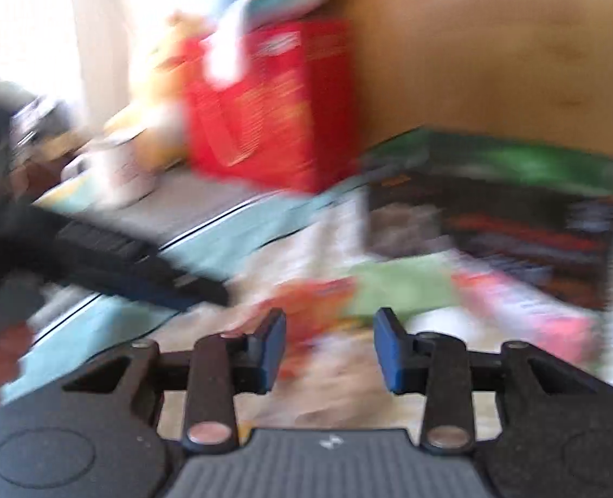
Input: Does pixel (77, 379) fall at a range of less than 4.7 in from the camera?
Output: yep
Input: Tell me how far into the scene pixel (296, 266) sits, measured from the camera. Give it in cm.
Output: about 31.8 cm
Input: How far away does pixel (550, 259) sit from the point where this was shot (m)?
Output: about 0.233 m
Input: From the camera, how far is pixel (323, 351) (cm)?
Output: about 21.4 cm
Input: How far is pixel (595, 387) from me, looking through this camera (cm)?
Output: about 6.0 cm
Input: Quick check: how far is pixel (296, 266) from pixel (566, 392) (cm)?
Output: about 26.0 cm
